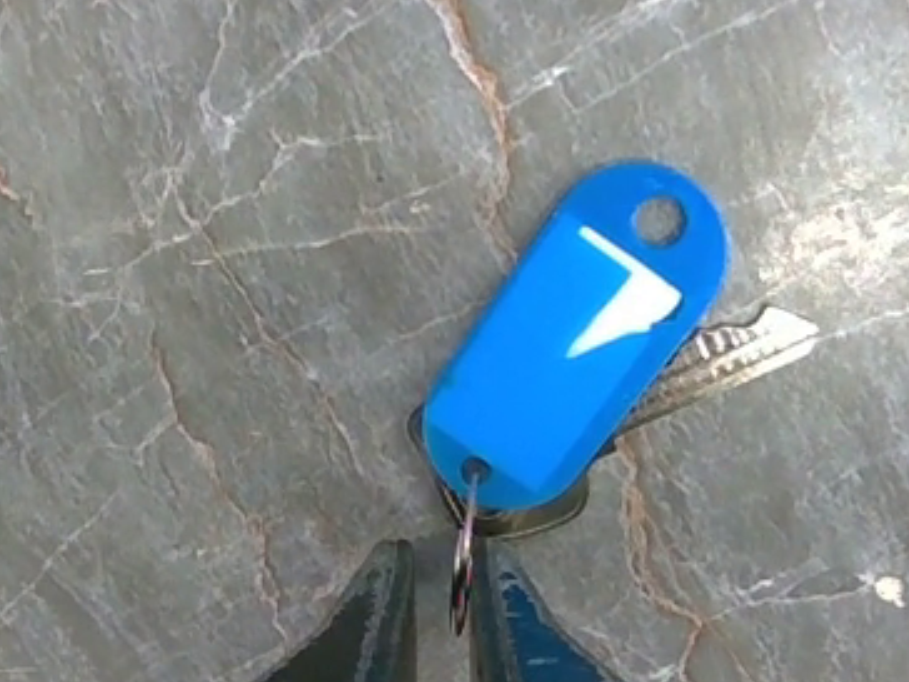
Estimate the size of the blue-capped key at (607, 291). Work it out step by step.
Actual size ~ 4.7 cm
Edges: (470, 495), (686, 177)
Size in the image = sqrt((686 - 470)**2 + (495 - 177)**2) = 384 px
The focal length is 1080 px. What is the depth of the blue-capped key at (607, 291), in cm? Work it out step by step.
Distance = focal length * actual size / size in the image = 1080 * 4.7 / 384 = 13.2 cm
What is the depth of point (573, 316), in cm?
13.0
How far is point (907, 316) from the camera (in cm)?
13.1
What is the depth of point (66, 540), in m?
0.16
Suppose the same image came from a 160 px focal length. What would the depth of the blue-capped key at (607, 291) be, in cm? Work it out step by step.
Distance = focal length * actual size / size in the image = 160 * 4.7 / 384 = 2.0 cm
